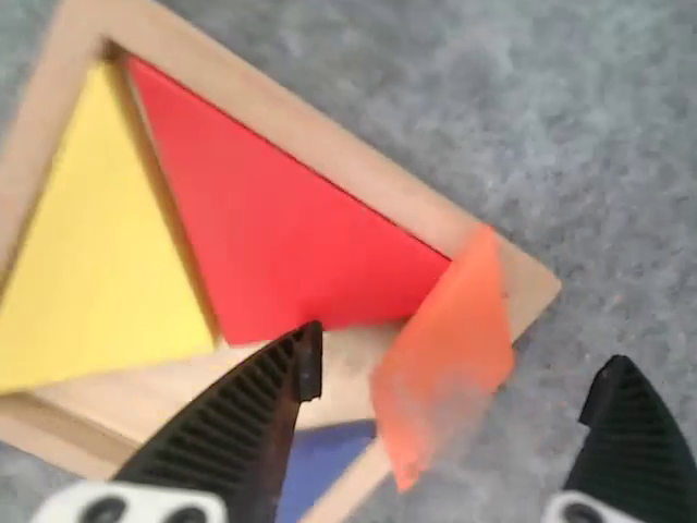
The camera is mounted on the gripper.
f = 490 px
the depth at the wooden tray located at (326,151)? 102 millimeters
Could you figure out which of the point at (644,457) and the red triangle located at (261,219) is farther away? the red triangle located at (261,219)
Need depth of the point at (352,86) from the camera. 109 millimeters
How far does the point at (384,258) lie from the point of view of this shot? 112 millimeters
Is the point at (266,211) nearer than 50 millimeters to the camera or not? no
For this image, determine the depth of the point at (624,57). 103 millimeters
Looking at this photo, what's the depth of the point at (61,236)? 108 millimeters
